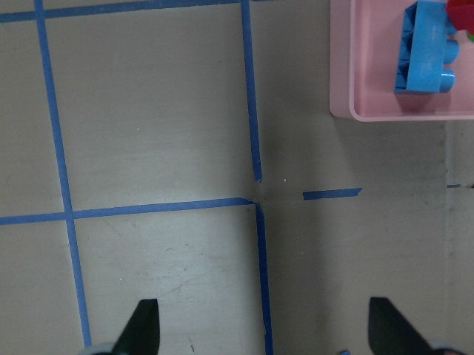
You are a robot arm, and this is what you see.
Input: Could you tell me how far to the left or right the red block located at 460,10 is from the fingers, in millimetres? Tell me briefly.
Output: Maybe 225 millimeters to the right.
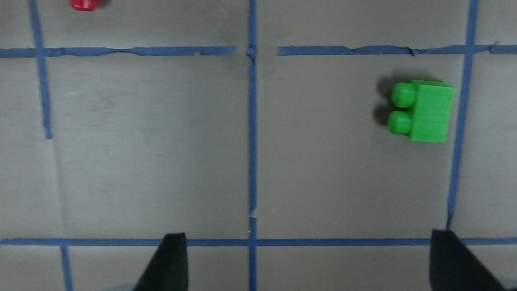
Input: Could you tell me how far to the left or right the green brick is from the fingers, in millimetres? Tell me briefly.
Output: Maybe 145 millimeters to the right.
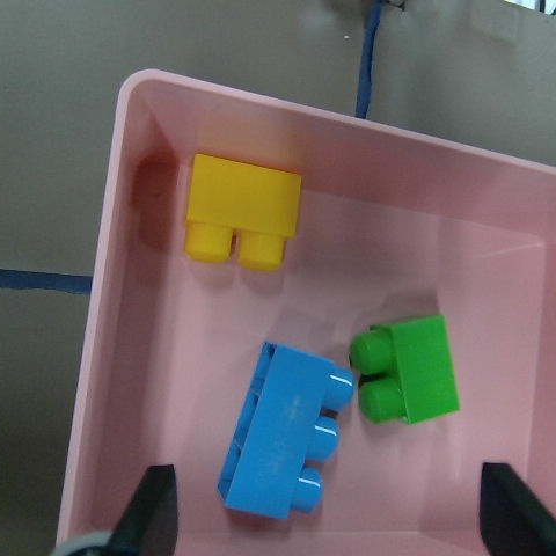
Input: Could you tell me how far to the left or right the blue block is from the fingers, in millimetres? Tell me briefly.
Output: Maybe 17 millimeters to the left.
